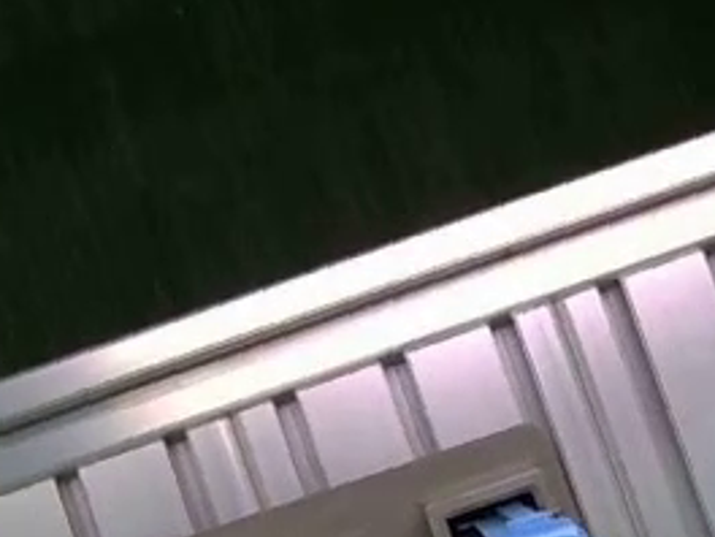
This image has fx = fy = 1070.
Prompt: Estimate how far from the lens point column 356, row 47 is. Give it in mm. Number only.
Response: 1251

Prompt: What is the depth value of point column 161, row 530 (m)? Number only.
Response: 0.363

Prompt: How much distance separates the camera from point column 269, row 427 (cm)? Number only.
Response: 36.8

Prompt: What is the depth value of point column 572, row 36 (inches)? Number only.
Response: 48.8

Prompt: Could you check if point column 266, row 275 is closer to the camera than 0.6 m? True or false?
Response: false

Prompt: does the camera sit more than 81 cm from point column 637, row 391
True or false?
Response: false

